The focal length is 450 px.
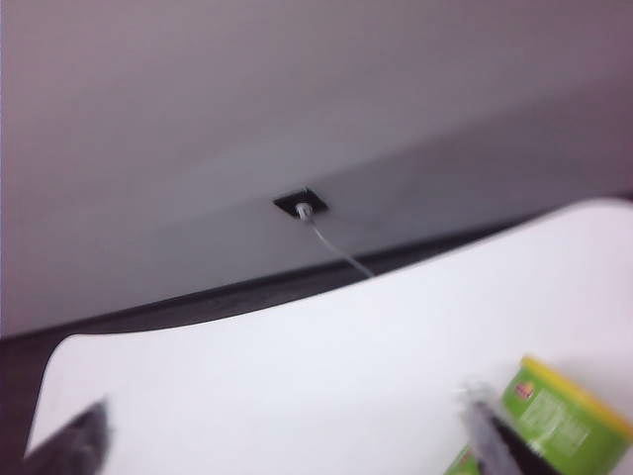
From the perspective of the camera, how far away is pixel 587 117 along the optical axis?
0.68 metres

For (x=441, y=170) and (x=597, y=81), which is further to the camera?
(x=441, y=170)

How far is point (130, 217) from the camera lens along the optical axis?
38.74 inches

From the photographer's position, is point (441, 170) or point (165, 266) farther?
point (165, 266)

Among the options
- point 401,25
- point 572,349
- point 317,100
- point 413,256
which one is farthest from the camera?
point 413,256

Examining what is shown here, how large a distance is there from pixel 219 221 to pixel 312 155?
0.32 meters

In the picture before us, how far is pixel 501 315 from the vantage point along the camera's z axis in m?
0.34

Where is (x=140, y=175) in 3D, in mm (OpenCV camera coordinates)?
(-337, -112, 840)

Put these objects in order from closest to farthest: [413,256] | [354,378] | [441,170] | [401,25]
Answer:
[354,378], [401,25], [441,170], [413,256]

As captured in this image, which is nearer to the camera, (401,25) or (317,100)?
(401,25)

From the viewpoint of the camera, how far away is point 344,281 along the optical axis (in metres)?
1.24

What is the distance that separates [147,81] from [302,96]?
0.707ft

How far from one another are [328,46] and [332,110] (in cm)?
11.9

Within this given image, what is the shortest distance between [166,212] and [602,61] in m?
0.82

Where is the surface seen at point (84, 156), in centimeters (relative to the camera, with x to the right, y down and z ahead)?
(-41.3, -13.8, 78.7)

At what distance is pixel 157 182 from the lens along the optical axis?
33.94 inches

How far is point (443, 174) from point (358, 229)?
0.26 m

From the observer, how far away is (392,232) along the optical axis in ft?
3.35

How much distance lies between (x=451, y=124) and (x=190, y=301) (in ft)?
3.72

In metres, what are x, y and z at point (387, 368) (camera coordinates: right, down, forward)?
(0.053, 0.109, 0.370)

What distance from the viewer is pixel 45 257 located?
116.7cm

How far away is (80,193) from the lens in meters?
0.89

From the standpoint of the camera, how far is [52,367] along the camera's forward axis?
632 mm
